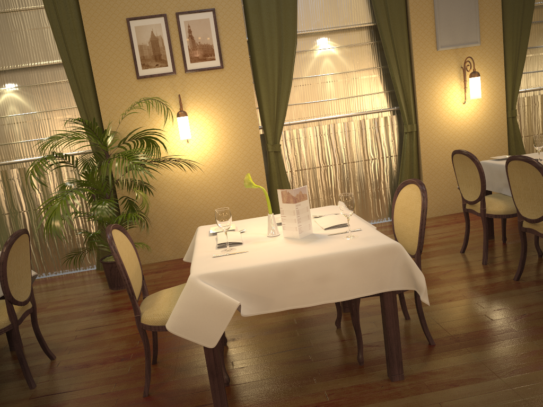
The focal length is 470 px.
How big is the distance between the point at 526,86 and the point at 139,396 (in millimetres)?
5568

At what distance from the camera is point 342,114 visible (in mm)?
5482

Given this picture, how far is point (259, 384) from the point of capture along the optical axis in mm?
2580

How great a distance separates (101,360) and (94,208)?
158 cm

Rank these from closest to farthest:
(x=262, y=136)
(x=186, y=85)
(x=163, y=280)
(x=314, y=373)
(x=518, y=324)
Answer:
(x=314, y=373), (x=518, y=324), (x=163, y=280), (x=186, y=85), (x=262, y=136)

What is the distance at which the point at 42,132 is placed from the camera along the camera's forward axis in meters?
5.17

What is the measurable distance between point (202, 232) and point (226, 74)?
8.50ft

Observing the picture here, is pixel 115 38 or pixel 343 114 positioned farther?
pixel 343 114

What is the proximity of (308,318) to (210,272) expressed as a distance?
1.36m

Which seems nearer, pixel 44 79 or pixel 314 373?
pixel 314 373

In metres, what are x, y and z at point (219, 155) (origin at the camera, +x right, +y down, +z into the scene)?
(-0.57, -0.54, 5.21)

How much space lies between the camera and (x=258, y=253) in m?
2.38

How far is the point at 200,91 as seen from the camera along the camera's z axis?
5.08 m

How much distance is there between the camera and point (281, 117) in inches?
207

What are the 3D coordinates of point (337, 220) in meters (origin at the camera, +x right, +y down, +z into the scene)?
(0.39, 0.10, 2.76)

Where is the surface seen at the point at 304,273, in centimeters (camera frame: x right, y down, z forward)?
(15, 33, 222)

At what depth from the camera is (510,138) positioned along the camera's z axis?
5.62 metres

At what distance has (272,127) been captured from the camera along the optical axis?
17.2 ft

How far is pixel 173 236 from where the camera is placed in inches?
209

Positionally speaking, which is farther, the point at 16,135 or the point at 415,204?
the point at 16,135

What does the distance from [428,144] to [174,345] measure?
3.76m

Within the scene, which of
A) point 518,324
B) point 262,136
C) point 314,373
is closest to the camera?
point 314,373

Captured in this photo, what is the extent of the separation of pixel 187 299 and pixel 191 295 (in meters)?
0.03
